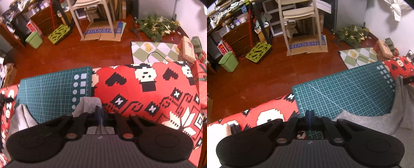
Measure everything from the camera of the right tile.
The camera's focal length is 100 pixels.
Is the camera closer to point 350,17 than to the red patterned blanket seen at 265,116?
Nope
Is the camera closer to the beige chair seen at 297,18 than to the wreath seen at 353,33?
Yep
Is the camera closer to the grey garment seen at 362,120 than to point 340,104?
Yep
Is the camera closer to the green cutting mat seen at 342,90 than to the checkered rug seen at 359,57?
Yep
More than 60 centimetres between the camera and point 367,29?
Yep
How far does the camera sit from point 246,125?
About 19.2 centimetres.
